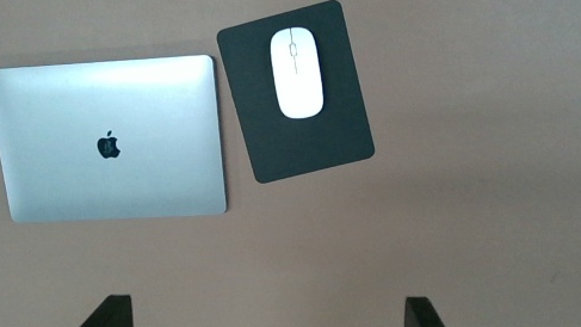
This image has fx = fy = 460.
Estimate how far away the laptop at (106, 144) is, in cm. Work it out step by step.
Physical size ≈ 20.9 cm
Edge pixels: (101, 63), (111, 217)
Size in the image = √((111 - 101)² + (217 - 63)²) = 154 px
Distance from the camera = focal length × physical size / size in the image = 460 × 20.9 / 154 = 62.4 cm
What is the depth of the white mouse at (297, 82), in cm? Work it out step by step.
Physical size ≈ 11.3 cm
Edge pixels: (290, 28), (303, 117)
Size in the image = √((303 - 290)² + (117 - 28)²) = 90 px
Distance from the camera = focal length × physical size / size in the image = 460 × 11.3 / 90 = 57.8 cm
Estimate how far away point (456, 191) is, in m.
0.62
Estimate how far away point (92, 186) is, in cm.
62.7
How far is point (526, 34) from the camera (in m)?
0.58
